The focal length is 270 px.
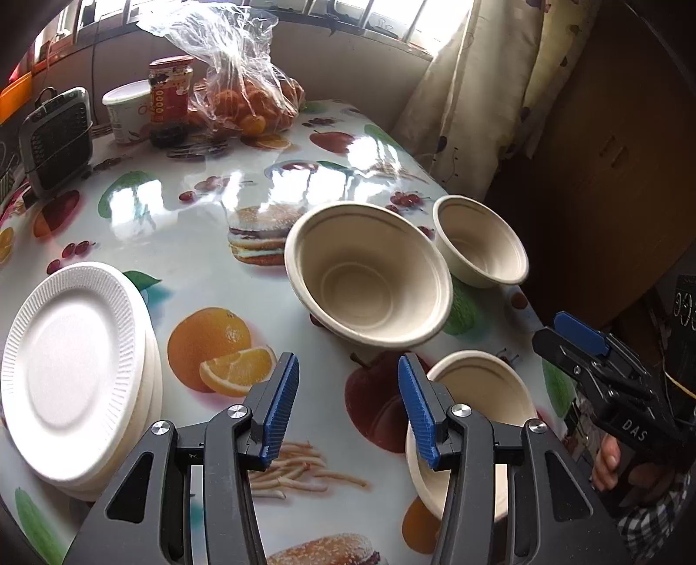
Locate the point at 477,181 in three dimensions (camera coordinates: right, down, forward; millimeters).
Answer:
(295, -251, 517)

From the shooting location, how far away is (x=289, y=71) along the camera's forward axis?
446mm

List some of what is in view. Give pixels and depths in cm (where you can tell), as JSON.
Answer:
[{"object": "red jar", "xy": [170, 100], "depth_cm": 22.8}, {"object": "small grey fan heater", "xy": [57, 134]}, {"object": "white tub", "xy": [126, 108]}]

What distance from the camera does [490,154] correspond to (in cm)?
46.8

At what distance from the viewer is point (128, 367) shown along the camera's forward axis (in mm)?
117

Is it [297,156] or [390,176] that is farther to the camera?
[390,176]

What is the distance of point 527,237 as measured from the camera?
0.802m

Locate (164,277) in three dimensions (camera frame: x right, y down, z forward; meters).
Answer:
(-0.152, -0.012, 0.186)

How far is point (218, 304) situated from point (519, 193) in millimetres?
1019

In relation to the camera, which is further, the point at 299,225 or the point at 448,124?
the point at 448,124

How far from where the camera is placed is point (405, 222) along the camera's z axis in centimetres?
22.9

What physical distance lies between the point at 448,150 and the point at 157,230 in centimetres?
55.2

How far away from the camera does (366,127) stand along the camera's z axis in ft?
1.473

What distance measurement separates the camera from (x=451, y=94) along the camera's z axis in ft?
1.358

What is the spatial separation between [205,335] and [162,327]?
0.118 feet

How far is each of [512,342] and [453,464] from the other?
0.253m

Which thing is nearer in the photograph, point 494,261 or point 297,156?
point 494,261

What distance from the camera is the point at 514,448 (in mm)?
59
